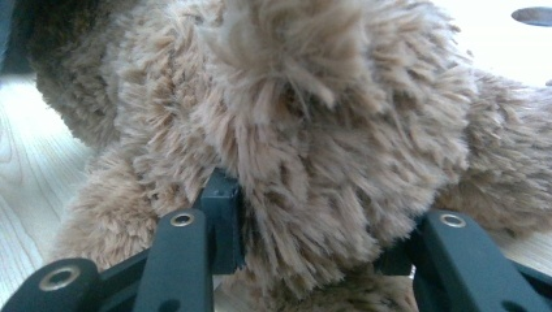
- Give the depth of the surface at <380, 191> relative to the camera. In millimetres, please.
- 69 mm
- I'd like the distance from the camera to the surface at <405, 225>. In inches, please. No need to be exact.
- 3 in
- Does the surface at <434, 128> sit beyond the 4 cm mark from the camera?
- yep
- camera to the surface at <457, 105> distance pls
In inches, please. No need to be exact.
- 3 in
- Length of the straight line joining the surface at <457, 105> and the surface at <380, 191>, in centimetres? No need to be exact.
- 3 cm
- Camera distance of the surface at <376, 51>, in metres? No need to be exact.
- 0.07 m
